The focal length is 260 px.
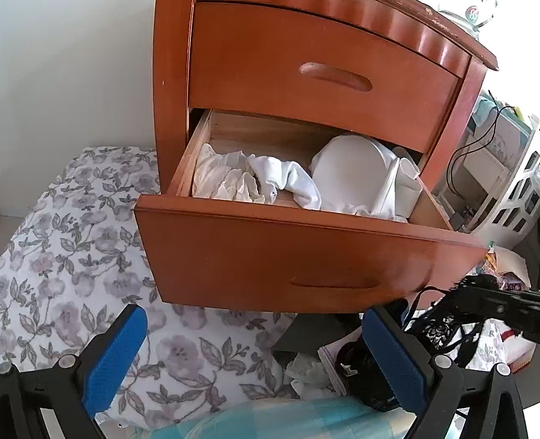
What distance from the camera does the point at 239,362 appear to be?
13.50 inches

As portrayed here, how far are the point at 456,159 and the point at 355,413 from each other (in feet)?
3.046

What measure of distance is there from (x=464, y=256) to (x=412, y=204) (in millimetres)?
151

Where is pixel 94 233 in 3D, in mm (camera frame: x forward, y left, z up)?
(454, 377, -26)

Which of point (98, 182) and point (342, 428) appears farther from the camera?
point (98, 182)

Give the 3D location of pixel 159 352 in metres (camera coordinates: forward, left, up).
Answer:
(0.326, 0.167, -0.203)

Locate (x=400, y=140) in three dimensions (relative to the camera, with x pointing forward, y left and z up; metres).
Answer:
(0.352, -0.208, 0.126)

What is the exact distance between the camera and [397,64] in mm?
268

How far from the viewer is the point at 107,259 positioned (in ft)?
1.375

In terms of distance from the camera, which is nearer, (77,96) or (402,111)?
(402,111)

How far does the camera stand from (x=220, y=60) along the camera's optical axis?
0.889 ft

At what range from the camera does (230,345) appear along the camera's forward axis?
36.1cm

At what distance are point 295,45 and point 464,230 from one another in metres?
0.833

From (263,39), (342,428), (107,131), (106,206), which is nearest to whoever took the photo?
(342,428)

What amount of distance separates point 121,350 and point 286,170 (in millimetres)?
303

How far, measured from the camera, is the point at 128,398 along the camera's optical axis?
0.260m

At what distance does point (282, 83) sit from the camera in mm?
296

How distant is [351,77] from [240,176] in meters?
0.204

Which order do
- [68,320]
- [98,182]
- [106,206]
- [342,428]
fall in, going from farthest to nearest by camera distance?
[98,182], [106,206], [68,320], [342,428]

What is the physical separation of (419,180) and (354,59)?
22.1 centimetres

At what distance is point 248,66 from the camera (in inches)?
10.95

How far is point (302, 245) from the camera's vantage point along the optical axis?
0.205m

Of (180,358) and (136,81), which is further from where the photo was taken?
(136,81)
